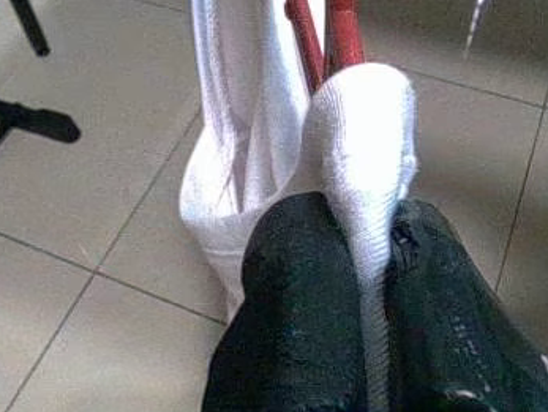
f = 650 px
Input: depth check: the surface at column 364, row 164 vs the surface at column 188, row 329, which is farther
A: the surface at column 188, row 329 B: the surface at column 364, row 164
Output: A
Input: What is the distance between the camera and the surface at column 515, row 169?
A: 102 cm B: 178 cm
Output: A
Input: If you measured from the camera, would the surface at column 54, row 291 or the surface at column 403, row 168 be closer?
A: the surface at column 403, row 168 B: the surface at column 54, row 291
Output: A
